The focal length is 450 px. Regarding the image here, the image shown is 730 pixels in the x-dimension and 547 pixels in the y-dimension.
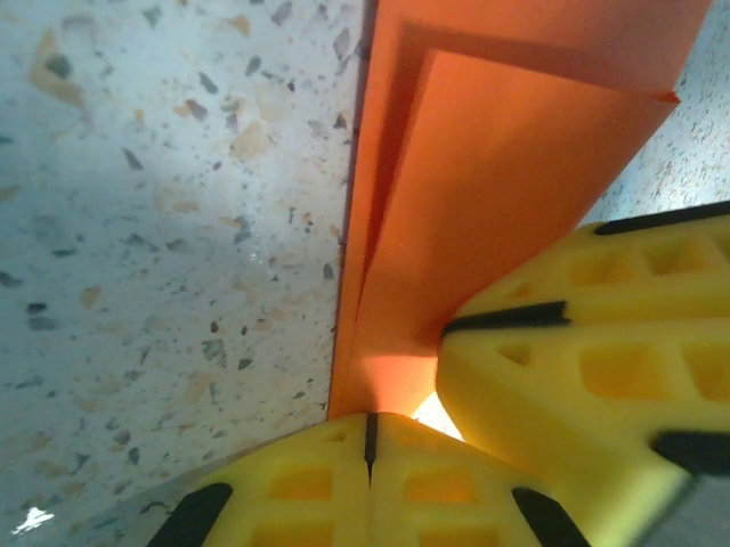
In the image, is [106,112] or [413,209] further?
[413,209]

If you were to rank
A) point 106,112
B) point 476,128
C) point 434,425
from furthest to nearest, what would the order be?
point 434,425 → point 476,128 → point 106,112

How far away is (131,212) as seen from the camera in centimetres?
5.0

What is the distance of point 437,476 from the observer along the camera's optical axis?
6.9 cm

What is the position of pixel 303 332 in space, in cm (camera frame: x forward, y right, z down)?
(7.3, -1.0, 1.0)

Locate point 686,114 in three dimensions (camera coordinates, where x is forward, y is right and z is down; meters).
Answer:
(0.140, 0.102, -0.050)

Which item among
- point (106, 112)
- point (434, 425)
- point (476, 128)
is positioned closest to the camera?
point (106, 112)

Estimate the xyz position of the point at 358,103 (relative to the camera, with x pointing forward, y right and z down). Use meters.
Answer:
(0.063, -0.001, -0.024)

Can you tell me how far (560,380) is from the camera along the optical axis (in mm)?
62

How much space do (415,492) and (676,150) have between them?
146mm

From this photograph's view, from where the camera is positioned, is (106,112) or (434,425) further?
(434,425)

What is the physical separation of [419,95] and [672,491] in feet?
0.187

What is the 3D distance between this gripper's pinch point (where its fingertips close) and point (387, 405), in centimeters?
0.7

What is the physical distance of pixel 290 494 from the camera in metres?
0.070

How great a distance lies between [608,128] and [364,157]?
48 mm

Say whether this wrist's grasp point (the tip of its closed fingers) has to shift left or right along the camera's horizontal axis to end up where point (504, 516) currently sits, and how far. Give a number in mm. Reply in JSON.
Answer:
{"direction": "right", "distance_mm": 16}

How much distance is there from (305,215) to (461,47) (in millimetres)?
34

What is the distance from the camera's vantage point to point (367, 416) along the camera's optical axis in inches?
3.35

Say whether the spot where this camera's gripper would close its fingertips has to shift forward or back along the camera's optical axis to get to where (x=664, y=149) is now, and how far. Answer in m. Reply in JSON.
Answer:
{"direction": "forward", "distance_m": 0.047}

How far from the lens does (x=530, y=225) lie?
3.31 inches

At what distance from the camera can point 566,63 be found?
85mm

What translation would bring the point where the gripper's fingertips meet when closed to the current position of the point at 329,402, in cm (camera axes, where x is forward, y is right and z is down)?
(-0.9, -0.8, -1.0)

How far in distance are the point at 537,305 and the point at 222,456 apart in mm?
58

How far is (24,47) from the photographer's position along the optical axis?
39mm

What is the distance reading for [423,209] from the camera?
0.071 meters
